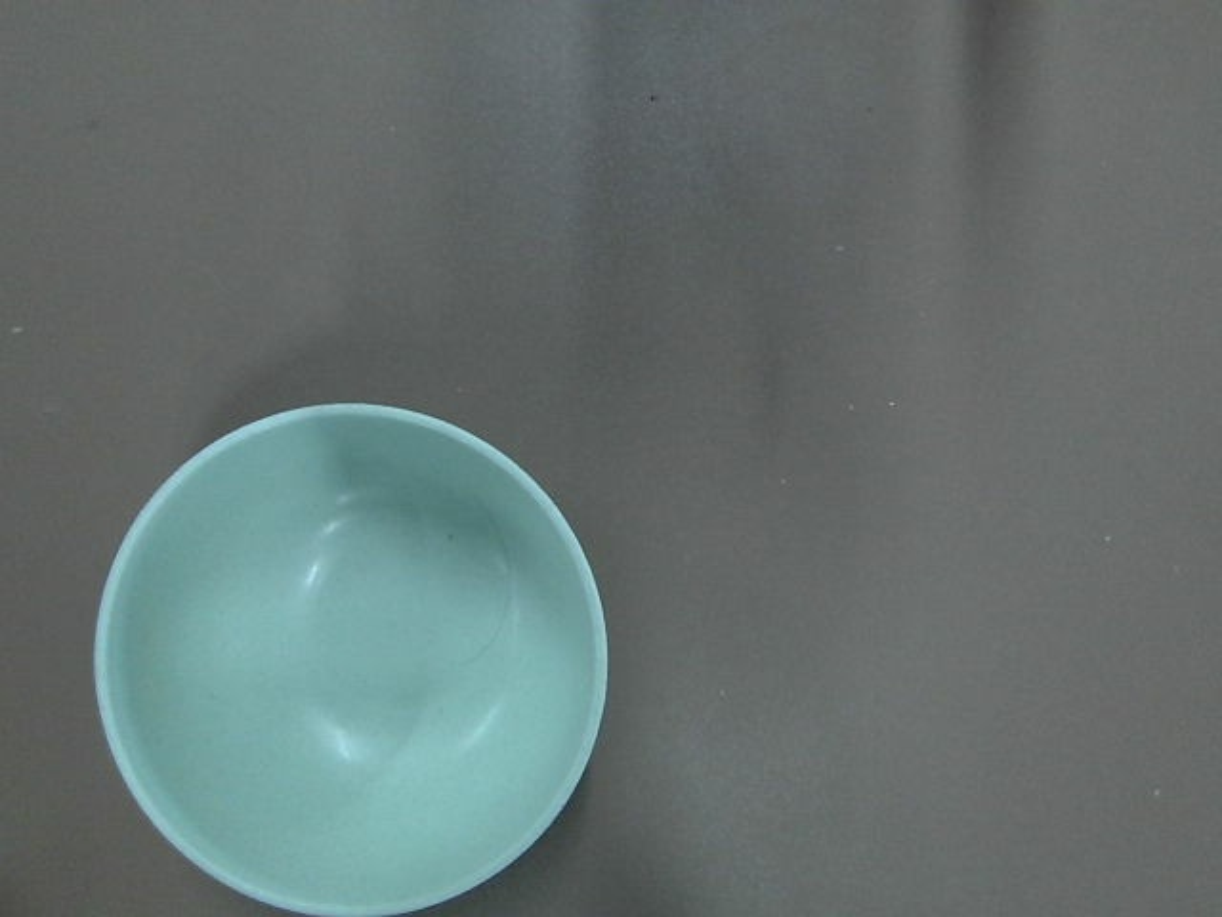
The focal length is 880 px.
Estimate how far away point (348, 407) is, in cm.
23.2
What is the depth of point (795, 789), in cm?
28.6
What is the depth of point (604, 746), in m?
0.287
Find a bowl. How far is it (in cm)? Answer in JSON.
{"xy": [350, 654], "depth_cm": 28.2}
